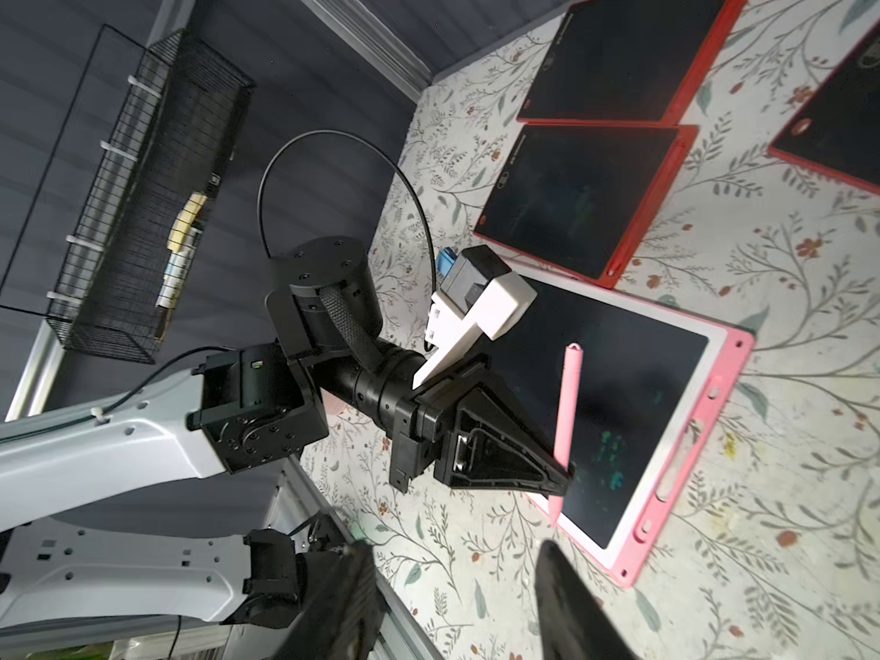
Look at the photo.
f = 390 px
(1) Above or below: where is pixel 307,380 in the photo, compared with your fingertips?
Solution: Above.
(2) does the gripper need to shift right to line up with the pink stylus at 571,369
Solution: Yes.
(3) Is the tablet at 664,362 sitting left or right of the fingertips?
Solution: Right.
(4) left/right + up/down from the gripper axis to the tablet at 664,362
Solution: Right by 6.2 inches; down by 2.3 inches.
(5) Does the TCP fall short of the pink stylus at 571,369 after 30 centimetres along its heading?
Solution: No.
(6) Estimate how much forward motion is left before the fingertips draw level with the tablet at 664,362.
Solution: 7.8 inches.
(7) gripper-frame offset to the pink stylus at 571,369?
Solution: Right by 2.5 inches; down by 1.0 inches; forward by 5.1 inches.
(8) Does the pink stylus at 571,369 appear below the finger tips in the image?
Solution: No.
